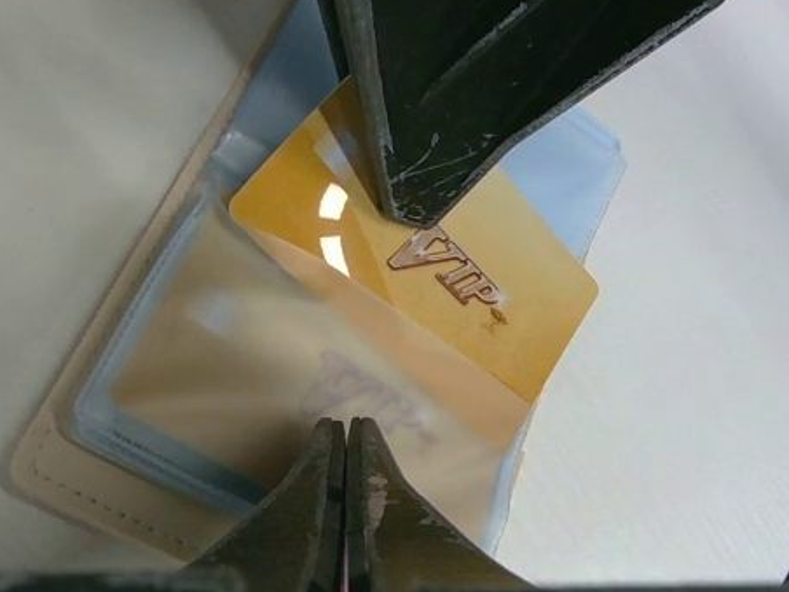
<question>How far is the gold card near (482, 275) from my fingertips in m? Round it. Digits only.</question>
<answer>0.05</answer>
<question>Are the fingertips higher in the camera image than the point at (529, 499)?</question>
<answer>yes</answer>
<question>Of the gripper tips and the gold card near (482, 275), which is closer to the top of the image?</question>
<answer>the gold card near (482, 275)</answer>
